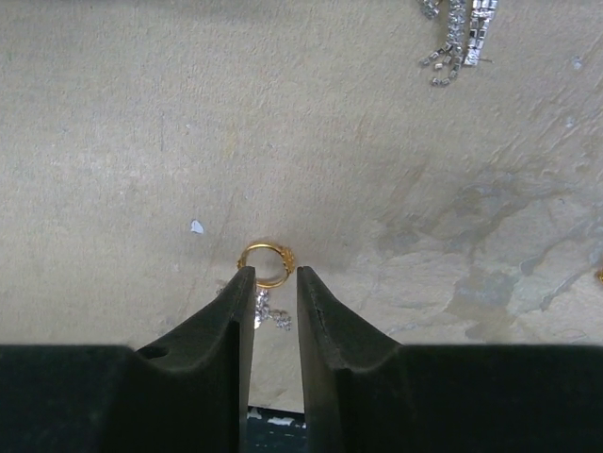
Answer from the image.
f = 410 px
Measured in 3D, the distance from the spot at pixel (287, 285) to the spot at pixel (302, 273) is 3.8 centimetres.
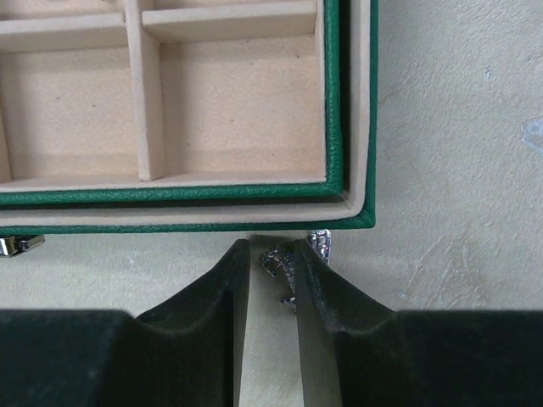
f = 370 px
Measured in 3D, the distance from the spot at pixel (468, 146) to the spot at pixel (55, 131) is 14.4 centimetres.
